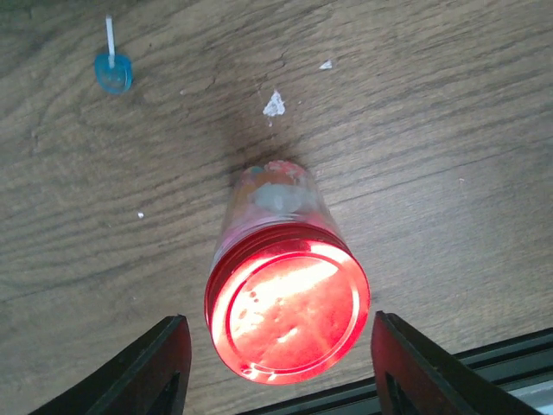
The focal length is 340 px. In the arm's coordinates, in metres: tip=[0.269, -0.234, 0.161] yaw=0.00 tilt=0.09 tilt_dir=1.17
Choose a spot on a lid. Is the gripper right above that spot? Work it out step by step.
Lid: pixel (285, 315)
Going straight down, the gripper lands at: (279, 282)
Offset right in the image ≈ 0.003 m
Offset up in the image ≈ -0.014 m
Image right, in the arm's axes = (cos(yaw), sin(yaw)) = (cos(0.00), sin(0.00)) = (1.000, 0.000)
Image up, in the arm's axes = (-sin(yaw), cos(yaw)) = (0.000, 1.000)
Move = offset right * image right + offset up * image up = 0.003 * (1.000, 0.000) + (-0.014) * (0.000, 1.000) = (0.003, -0.014) m
Target = tip + move = (0.269, -0.234) + (0.003, -0.014) = (0.272, -0.248) m
Distance to move = sqrt(0.003^2 + (-0.014)^2) = 0.014 m
Lined up (within 0.02 m)? 0.014 < 0.02, so yes
